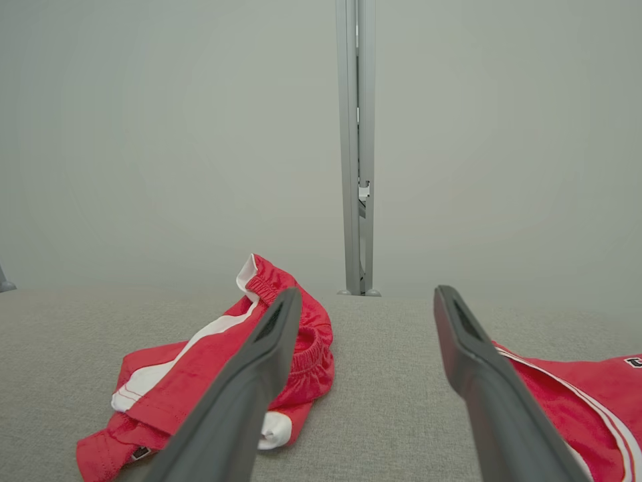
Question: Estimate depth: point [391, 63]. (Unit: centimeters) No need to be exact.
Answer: Its depth is about 63 cm.

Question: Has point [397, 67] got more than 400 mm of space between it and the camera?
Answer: yes

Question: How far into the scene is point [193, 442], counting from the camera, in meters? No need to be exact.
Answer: 0.06 m, roughly.

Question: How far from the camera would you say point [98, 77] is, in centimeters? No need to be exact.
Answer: About 74 cm from the camera.

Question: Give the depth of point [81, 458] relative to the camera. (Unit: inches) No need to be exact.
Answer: Looks like 9 in.

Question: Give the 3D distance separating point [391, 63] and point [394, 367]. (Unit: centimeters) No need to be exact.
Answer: 57 cm or so.

